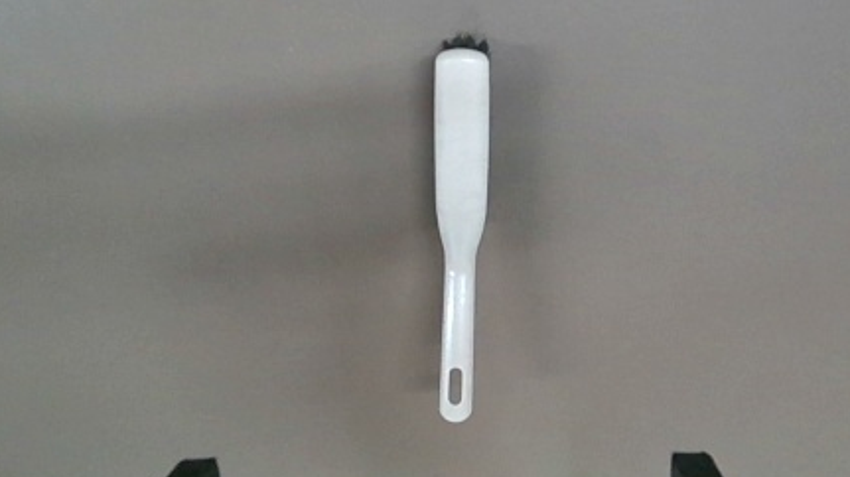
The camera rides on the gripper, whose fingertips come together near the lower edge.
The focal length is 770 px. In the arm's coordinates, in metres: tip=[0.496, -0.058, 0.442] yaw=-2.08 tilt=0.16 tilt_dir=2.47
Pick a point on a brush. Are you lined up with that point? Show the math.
Brush: at (460, 209)
Spot straight below the gripper: (491, 120)
Offset right in the image ≈ -0.024 m
Offset up in the image ≈ -0.066 m
Image right, in the arm's axes = (cos(yaw), sin(yaw)) = (cos(-2.08), sin(-2.08)) = (-0.487, -0.873)
Image up, in the arm's axes = (-sin(yaw), cos(yaw)) = (0.873, -0.487)
Move = offset right × image right + offset up × image up = -0.024 × (-0.487, -0.873) + (-0.066) × (0.873, -0.487) = (-0.046, 0.053) m
Goal = tip + move = (0.496, -0.058) + (-0.046, 0.053) = (0.450, -0.005) m
Distance to move = √((-0.046)² + 0.053²) = 0.070 m
Lined up (within 0.02 m)? 0.070 ≥ 0.02, so no
